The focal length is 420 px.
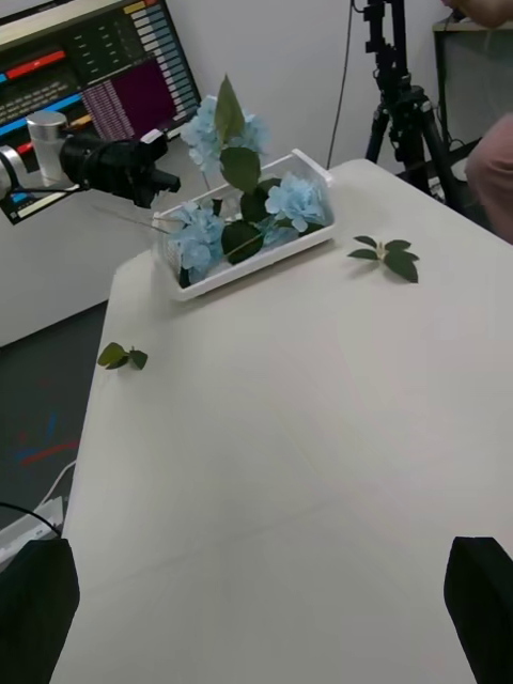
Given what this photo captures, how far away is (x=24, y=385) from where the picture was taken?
2.457 metres

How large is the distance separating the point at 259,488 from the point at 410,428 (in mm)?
183

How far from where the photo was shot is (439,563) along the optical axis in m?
0.358

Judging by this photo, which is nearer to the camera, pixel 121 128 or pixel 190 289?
pixel 190 289

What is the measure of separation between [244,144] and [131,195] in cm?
24.2

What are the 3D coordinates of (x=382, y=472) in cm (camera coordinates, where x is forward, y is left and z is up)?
(43.9, -13.7, -13.6)

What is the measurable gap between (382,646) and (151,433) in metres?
0.391

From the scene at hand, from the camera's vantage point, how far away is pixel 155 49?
1949 mm

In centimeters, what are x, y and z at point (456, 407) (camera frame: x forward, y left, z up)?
(46.2, -22.7, -7.1)

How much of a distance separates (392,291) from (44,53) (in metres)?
1.902

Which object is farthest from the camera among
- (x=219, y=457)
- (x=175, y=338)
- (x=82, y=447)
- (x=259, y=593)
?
(x=175, y=338)

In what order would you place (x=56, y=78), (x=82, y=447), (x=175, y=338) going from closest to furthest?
(x=82, y=447)
(x=175, y=338)
(x=56, y=78)

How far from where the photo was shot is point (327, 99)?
90.93 inches

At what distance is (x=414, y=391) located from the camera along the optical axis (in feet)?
1.635

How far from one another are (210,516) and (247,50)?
2326 millimetres

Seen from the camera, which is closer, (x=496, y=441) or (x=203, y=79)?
(x=496, y=441)

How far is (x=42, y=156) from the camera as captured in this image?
749 millimetres

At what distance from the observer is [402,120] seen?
111.4cm

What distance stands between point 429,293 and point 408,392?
7.54 inches

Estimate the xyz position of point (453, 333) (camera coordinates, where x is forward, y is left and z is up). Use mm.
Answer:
(542, -262, 12)

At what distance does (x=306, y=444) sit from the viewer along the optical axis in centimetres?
49.9

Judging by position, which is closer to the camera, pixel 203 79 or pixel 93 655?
pixel 93 655

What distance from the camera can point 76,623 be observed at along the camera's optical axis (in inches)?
17.19
